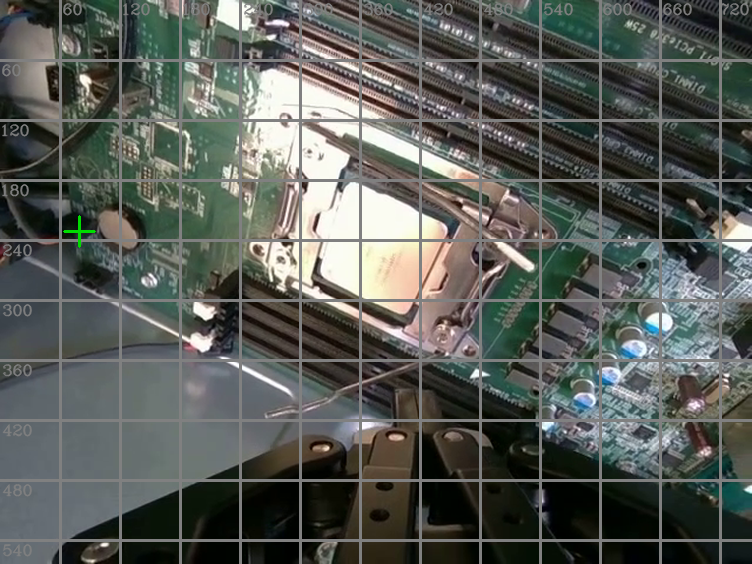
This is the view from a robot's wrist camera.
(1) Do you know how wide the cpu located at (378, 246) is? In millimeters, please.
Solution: 38 mm wide.
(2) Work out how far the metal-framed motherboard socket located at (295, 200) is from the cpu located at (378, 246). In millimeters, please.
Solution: Just about 34 mm.
